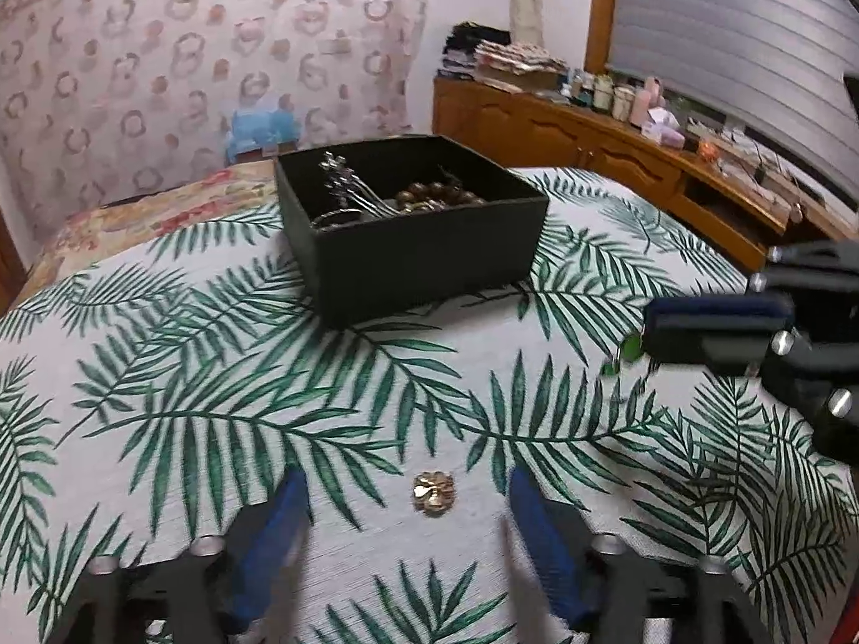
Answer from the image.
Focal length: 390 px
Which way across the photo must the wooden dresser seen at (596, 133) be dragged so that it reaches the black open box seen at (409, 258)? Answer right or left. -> Left.
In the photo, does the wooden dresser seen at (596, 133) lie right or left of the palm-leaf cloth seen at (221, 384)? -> Right.
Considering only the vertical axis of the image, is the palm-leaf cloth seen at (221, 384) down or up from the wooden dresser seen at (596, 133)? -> Down.
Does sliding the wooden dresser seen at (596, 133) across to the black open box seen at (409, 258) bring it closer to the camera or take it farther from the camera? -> Closer.
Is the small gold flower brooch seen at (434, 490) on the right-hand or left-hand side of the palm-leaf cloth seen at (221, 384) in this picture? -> Right.
